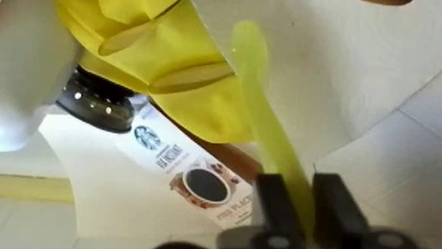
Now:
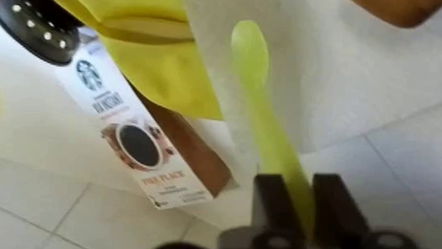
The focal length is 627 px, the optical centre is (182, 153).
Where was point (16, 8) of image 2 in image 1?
[77, 96]
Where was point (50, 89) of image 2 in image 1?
[114, 162]
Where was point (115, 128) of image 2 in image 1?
[181, 177]
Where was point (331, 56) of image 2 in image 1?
[349, 50]
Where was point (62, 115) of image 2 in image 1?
[132, 181]
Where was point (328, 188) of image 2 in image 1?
on the gripper
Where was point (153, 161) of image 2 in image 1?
[222, 195]
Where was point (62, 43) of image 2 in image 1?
[121, 113]
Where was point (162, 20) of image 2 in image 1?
[199, 66]
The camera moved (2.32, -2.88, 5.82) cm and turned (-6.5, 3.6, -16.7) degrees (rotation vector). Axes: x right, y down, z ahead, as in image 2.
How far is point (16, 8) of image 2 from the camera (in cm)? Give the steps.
In image 1: (77, 96)
Lens distortion: small
Corrected for the turn = (77, 96) rotated by (6.5, -3.6, 16.7) degrees = (66, -12)
Disparity in x = 66 − 16 = 50 px
Pixels from centre = 66 − 182 = -116 px
Depth = (focal length × move right − pixels from centre × move ahead) / disparity = (627 × 2.32 − (-116) × 5.82) / 50 = (1454.64 − (-675.12)) / 50 = 2129.76 / 50 = 42.6 cm
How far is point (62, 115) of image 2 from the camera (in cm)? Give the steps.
In image 1: (132, 181)
Lens distortion: small
Corrected for the turn = (132, 181) rotated by (6.5, -3.6, 16.7) degrees = (97, 89)
Disparity in x = 97 − 62 = 35 px
Pixels from centre = 97 − 182 = -85 px
Depth = (focal length × move right − pixels from centre × move ahead) / disparity = (627 × 2.32 − (-85) × 5.82) / 35 = (1454.64 − (-494.7)) / 35 = 1949.34 / 35 = 55.7 cm
